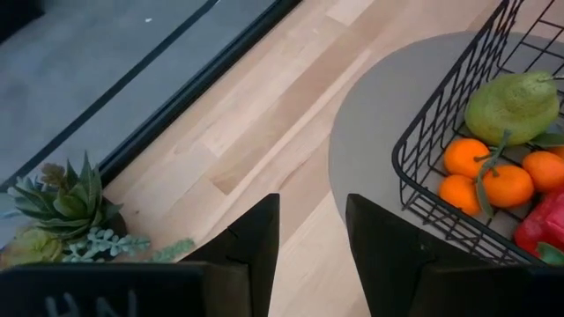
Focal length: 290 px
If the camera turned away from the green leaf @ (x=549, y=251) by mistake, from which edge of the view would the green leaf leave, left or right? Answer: right
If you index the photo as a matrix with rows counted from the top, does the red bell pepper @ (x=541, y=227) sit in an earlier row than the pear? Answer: no
